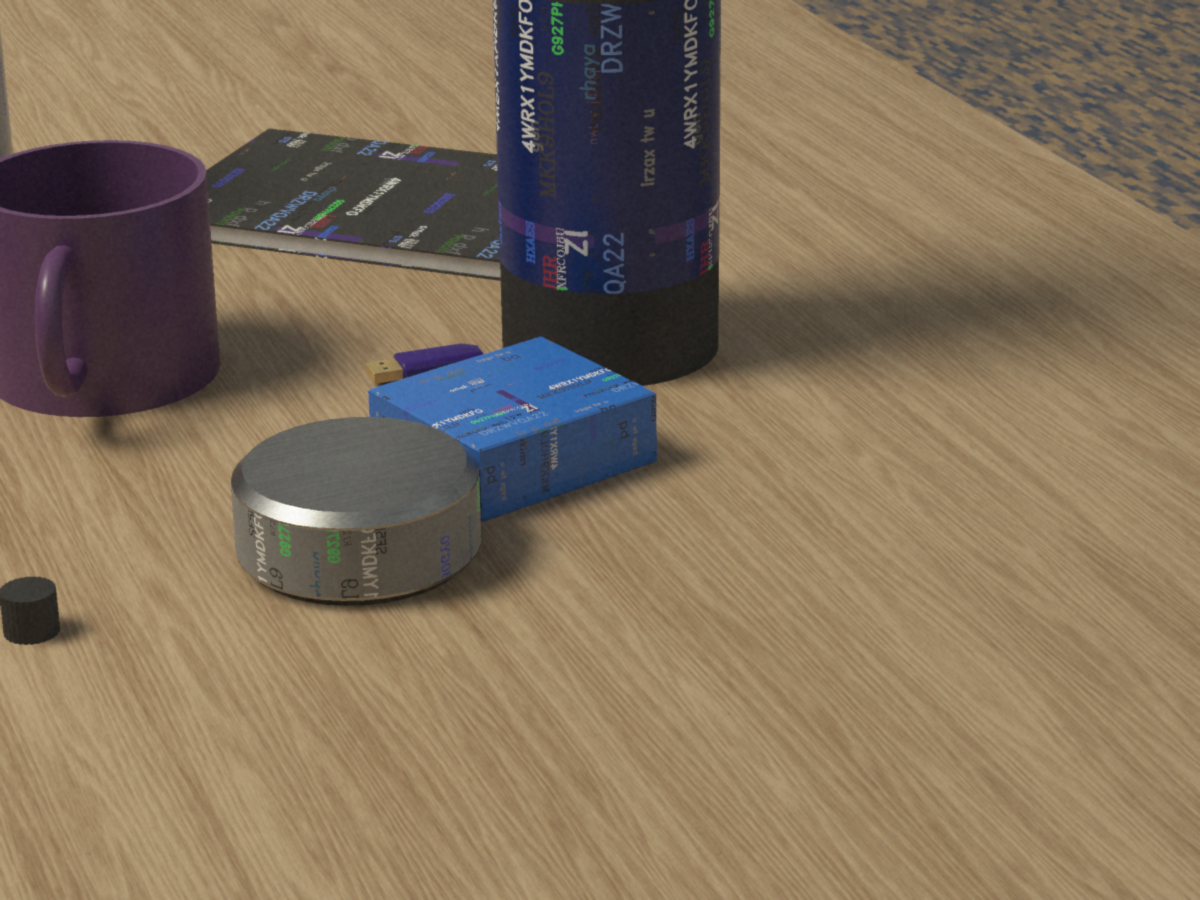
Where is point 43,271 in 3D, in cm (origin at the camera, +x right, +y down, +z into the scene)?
(-20.5, -6.6, 105.1)

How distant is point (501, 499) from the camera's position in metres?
1.01

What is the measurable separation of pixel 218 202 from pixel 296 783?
49.4 centimetres

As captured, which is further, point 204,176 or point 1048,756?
point 204,176

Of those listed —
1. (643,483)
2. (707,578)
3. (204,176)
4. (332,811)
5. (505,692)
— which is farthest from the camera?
(204,176)

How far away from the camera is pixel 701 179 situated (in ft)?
3.62

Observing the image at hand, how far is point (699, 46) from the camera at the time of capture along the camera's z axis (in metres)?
1.08

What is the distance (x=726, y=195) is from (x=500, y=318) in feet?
0.59

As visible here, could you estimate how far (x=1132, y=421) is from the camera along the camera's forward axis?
1086 millimetres

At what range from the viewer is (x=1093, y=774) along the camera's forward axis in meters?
0.85

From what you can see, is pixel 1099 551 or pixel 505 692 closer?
pixel 505 692

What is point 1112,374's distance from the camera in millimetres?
1127

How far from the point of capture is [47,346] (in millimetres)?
1048

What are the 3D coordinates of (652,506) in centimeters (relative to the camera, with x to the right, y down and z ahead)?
(1.9, 2.0, 102.4)

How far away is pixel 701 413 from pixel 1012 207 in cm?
27.2

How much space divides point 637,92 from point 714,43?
0.136 feet

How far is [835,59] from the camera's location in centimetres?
151.3
